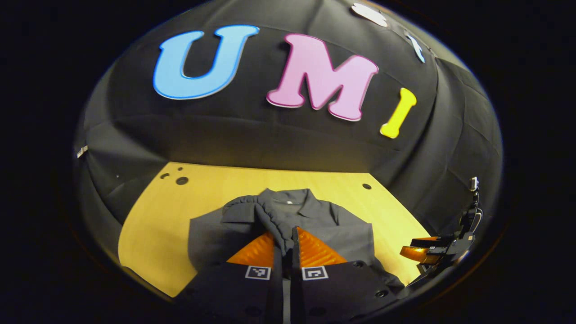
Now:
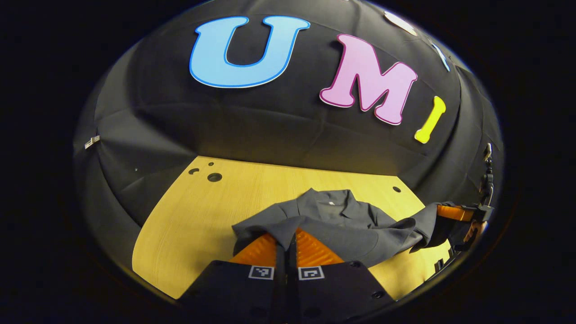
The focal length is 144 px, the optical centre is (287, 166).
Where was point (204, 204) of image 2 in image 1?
[172, 205]
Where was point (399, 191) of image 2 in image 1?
[370, 187]
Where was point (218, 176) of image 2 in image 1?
[186, 180]
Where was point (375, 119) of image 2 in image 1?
[331, 116]
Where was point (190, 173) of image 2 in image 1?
[161, 177]
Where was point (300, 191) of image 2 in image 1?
[259, 192]
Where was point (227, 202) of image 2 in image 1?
[190, 203]
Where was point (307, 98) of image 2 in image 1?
[257, 101]
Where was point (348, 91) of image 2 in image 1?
[296, 90]
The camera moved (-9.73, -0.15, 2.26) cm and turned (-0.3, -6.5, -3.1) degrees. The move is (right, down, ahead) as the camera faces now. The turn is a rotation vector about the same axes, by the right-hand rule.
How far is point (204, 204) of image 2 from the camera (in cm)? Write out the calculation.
Match in image 1: (172, 205)
Lens distortion: too large to triangulate
Estimated depth ≈ 36.6 cm
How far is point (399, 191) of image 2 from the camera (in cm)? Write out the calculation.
Match in image 1: (370, 187)
Lens distortion: too large to triangulate
Estimated depth ≈ 60.1 cm
